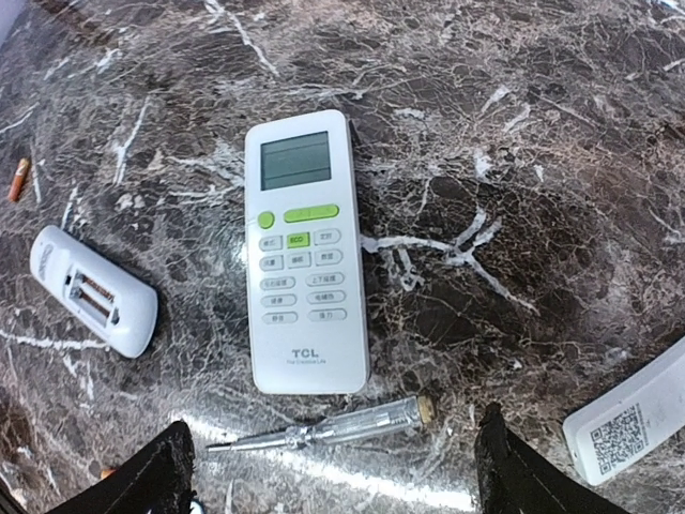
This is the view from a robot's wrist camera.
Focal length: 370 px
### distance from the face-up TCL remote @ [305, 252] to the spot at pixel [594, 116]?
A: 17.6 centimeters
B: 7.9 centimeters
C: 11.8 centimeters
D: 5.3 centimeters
A

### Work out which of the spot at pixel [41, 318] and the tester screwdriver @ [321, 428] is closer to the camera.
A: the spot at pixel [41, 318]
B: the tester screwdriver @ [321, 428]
B

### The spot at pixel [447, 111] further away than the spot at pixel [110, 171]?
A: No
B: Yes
A

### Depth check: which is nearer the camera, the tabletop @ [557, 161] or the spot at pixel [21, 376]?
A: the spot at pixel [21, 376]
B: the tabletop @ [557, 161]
B

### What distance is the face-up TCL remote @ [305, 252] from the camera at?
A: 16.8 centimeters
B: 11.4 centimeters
A

